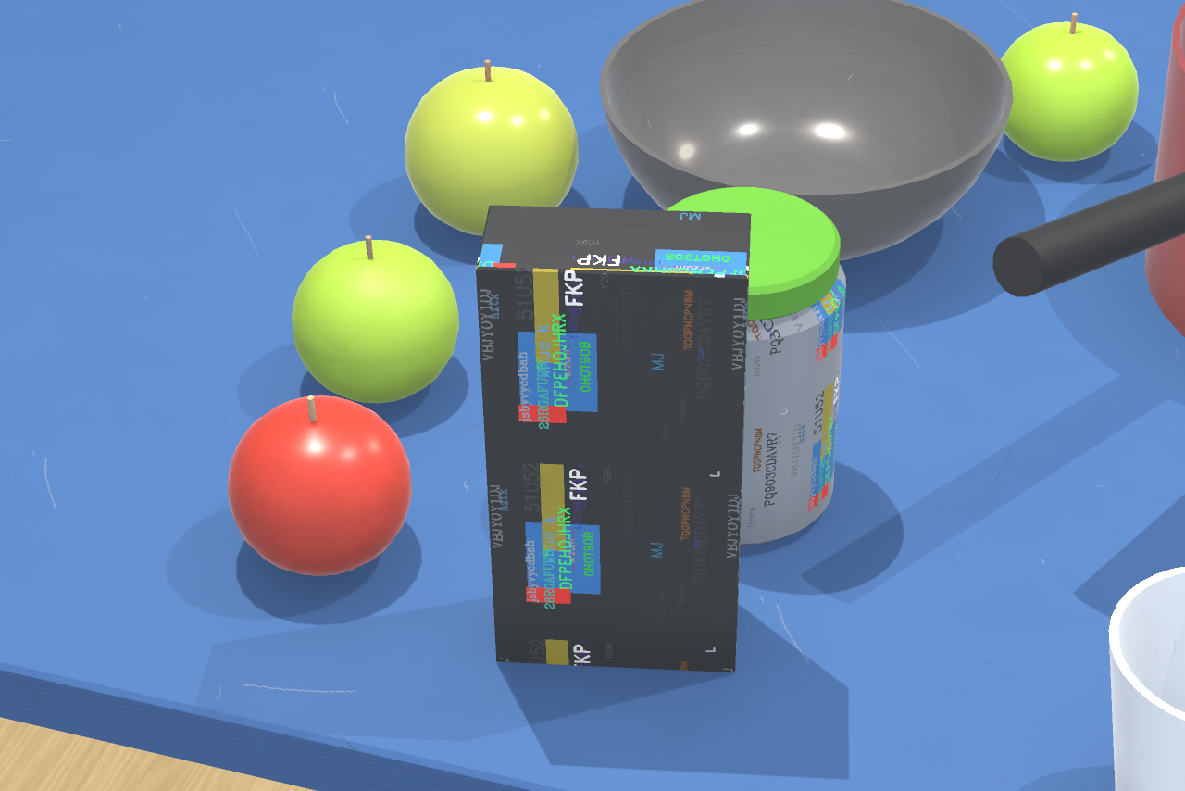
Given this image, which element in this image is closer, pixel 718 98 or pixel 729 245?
pixel 729 245

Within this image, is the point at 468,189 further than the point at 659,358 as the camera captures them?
Yes

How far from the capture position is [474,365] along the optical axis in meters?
1.01

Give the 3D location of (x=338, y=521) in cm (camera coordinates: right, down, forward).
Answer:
(-9.4, 4.7, 86.9)

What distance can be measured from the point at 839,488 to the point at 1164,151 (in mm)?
216

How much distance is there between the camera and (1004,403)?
987mm

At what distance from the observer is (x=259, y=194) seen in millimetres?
1123

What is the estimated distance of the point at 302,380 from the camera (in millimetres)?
1006

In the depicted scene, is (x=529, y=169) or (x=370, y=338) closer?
(x=370, y=338)

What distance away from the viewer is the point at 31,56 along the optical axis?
123.2 cm

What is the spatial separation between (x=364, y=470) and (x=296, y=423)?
0.104 feet

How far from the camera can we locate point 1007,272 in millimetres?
832

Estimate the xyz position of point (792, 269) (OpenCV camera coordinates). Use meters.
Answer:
(0.072, -0.046, 0.851)

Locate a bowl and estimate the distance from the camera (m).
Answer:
(810,108), 1.144 m

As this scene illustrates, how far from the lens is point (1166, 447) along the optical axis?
37.88 inches

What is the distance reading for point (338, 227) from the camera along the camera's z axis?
1099 mm

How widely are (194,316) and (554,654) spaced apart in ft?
0.91

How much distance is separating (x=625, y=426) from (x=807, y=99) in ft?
1.29
